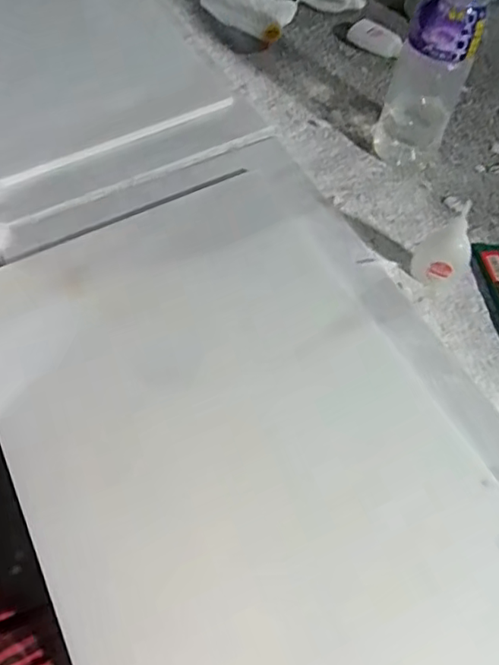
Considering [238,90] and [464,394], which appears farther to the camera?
[238,90]

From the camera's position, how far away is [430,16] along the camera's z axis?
471 millimetres

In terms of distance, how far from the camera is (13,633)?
378 millimetres

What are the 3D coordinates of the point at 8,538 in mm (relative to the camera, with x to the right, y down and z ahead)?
(-491, 420, 1171)

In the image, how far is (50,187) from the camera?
55.3cm

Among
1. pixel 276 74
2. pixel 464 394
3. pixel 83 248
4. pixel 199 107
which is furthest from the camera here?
pixel 276 74

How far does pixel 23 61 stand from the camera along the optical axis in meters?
0.659

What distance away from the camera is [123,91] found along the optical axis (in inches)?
23.88

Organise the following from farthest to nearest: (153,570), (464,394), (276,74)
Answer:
(276,74)
(464,394)
(153,570)

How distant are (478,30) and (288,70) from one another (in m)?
0.251

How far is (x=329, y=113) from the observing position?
63.1 centimetres

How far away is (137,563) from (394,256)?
1.130ft

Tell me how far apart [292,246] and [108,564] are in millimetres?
299

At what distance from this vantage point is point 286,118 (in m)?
0.626

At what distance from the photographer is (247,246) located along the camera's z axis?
1.680 ft

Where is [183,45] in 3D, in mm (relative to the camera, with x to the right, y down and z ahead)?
(-80, -346, 681)

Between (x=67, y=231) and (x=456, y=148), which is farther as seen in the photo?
(x=456, y=148)

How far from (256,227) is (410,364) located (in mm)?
185

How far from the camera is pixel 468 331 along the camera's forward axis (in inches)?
19.50

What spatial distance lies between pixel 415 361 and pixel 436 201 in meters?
0.198

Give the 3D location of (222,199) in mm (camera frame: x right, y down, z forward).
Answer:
(-26, -129, 547)

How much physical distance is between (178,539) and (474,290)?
13.15 inches
